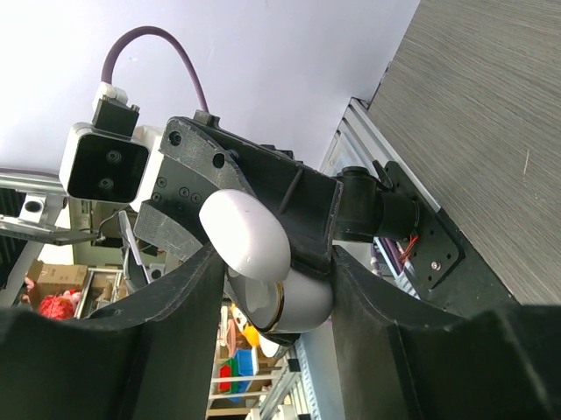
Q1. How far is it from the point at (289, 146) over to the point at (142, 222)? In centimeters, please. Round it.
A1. 55 centimeters.

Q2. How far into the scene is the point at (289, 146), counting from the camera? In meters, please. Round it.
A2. 0.72 meters.

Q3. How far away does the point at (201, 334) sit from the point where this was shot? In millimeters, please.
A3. 101 millimeters.

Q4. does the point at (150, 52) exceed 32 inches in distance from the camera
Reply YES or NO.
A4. NO.

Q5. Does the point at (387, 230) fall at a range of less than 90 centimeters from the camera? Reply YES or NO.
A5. YES.

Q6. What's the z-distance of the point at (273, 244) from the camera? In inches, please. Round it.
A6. 5 inches.

